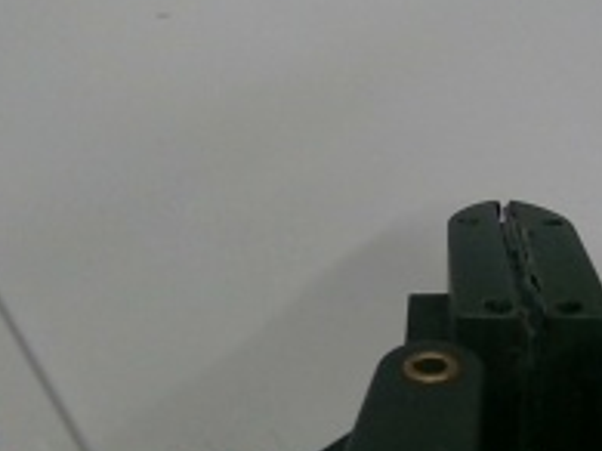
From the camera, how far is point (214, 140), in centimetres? 13.3 centimetres
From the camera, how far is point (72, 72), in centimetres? 14.6 centimetres
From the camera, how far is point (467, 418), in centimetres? 5.9 centimetres
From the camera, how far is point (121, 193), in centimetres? 12.7 centimetres
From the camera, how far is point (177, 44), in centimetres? 14.8 centimetres
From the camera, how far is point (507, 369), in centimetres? 7.2 centimetres
